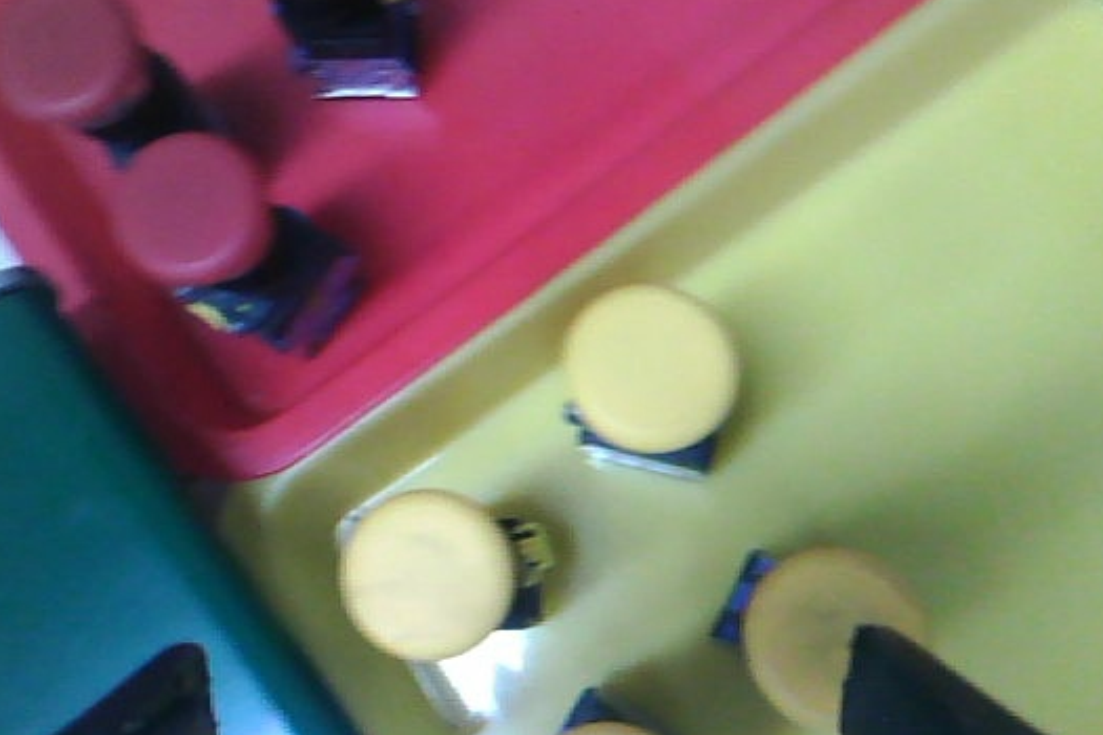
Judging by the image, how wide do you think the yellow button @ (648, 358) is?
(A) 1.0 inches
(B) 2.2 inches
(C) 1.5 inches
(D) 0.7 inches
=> C
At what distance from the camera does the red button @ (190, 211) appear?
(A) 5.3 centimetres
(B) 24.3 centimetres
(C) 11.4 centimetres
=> B
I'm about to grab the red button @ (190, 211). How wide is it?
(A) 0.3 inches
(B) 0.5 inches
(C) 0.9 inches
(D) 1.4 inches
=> D
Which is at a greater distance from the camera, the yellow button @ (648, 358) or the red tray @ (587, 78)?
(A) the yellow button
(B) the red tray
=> B
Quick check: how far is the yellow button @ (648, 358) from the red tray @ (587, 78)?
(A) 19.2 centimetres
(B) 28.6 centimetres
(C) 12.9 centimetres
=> C
